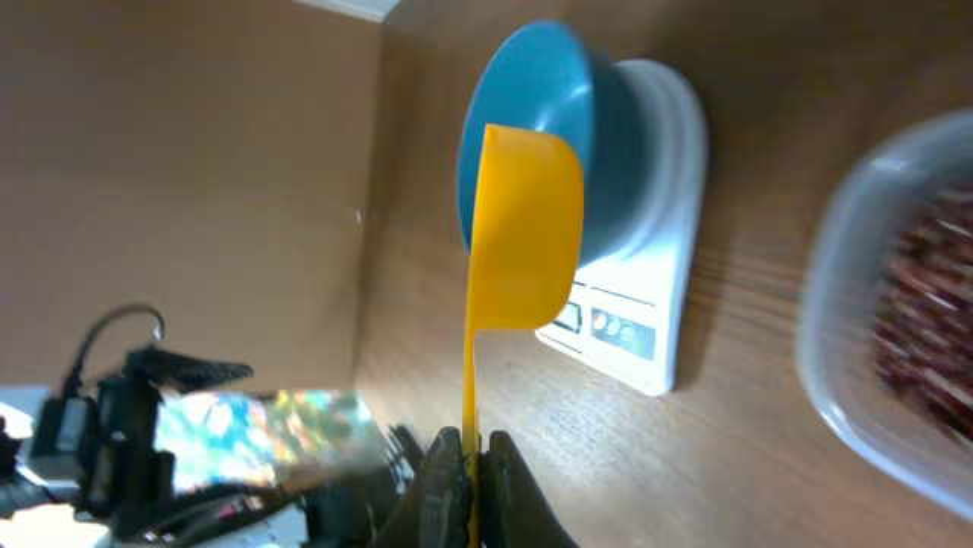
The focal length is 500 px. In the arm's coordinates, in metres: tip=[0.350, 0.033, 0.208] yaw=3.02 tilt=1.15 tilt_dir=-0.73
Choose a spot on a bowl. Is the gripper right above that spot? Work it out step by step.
Bowl: at (897, 431)
Spot straight below the gripper: (960, 393)
Offset right in the picture: about -0.022 m
Offset up in the picture: about -0.019 m
Picture right, in the arm's axes = (cos(yaw), sin(yaw)) = (cos(3.02), sin(3.02)) = (-0.993, 0.121)
Picture up, in the arm's axes = (-sin(yaw), cos(yaw)) = (-0.121, -0.993)
Move = offset right * picture right + offset up * picture up = -0.022 * (-0.993, 0.121) + (-0.019) * (-0.121, -0.993) = (0.024, 0.016) m
Target = tip + move = (0.350, 0.033) + (0.024, 0.016) = (0.374, 0.049) m
Distance to move = sqrt(0.024^2 + 0.016^2) = 0.029 m
Lined up (within 0.02 m)? 0.029 >= 0.02, so no
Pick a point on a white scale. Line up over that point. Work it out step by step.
White scale: at (613, 329)
Spot straight below the gripper: (960, 393)
Offset right in the picture: about -0.182 m
Offset up in the picture: about 0.026 m
Picture right, in the arm's axes = (cos(yaw), sin(yaw)) = (cos(3.02), sin(3.02)) = (-0.993, 0.121)
Picture up, in the arm's axes = (-sin(yaw), cos(yaw)) = (-0.121, -0.993)
Move = offset right * picture right + offset up * picture up = -0.182 * (-0.993, 0.121) + 0.026 * (-0.121, -0.993) = (0.178, -0.048) m
Target = tip + move = (0.350, 0.033) + (0.178, -0.048) = (0.528, -0.015) m
Distance to move = sqrt(0.178^2 + (-0.048)^2) = 0.184 m
Lined up already (within 0.02 m)? 0.184 >= 0.02, so no
